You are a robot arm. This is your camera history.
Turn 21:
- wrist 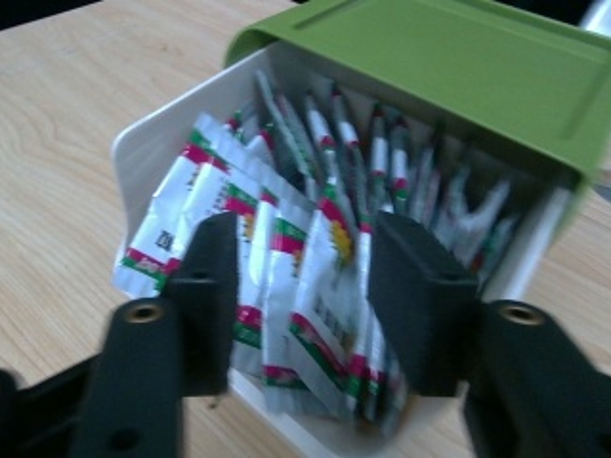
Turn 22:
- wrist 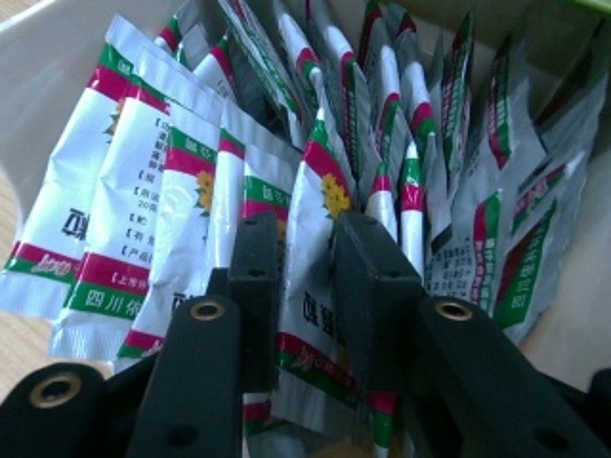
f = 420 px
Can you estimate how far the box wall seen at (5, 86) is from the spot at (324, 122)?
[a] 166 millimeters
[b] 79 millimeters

b

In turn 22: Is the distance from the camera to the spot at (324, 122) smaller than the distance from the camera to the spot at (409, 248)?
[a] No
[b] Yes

a

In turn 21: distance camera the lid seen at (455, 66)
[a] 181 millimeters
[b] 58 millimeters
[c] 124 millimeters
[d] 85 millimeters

a

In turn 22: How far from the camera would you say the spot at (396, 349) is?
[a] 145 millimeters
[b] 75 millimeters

b

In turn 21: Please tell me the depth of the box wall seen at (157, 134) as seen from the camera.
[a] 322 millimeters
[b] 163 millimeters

b

